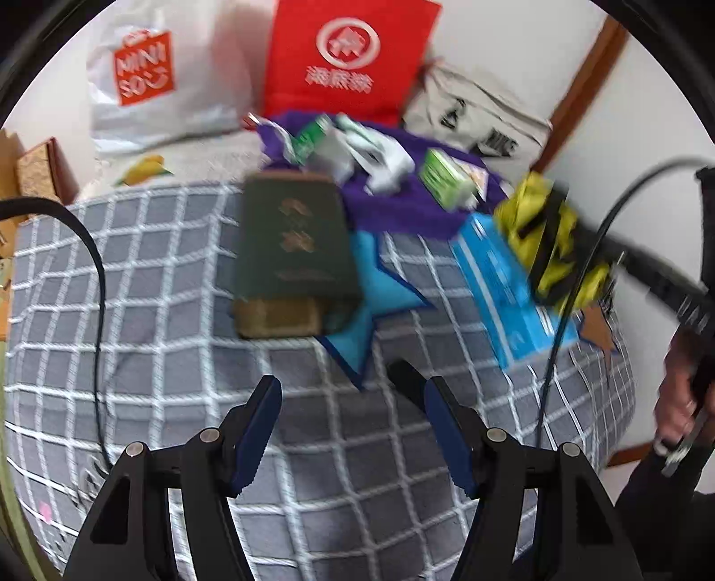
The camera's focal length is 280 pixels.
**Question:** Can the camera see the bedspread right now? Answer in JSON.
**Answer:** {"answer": true}

